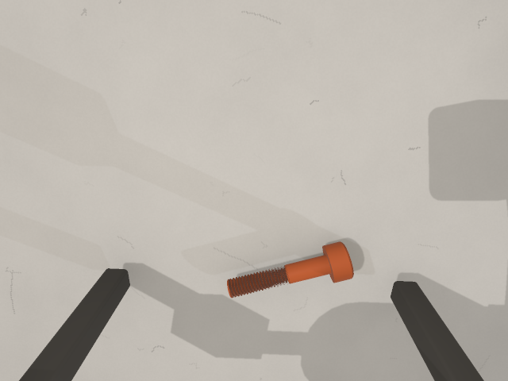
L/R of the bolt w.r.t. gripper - right
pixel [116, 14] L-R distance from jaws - left by 2.2 inches
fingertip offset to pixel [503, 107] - right by 3.8 inches, up by 2.7 inches, forward by 1.1 inches
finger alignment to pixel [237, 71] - left by 0.4 inches, up by 3.2 inches
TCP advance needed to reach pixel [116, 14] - 1.3 inches
